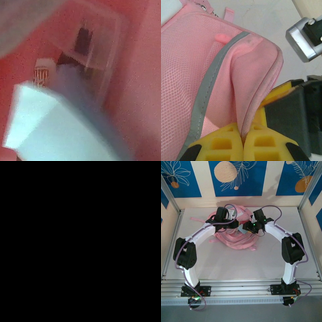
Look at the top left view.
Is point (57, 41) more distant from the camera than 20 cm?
No.
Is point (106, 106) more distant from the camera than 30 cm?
No.
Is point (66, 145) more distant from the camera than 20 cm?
No.
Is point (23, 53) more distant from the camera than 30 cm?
No.
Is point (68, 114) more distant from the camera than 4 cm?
Yes.
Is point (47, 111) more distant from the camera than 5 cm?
Yes.
